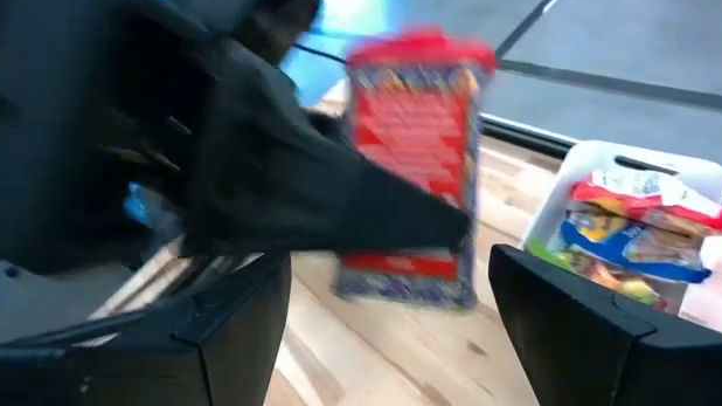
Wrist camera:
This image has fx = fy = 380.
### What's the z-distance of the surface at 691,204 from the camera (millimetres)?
310 millimetres.

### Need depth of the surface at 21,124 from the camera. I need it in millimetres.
70 millimetres.

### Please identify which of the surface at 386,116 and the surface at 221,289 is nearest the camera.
The surface at 221,289.

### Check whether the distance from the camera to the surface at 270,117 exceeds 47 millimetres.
Yes.

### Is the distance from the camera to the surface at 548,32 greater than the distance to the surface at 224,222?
Yes.

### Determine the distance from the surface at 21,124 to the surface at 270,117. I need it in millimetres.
53 millimetres.

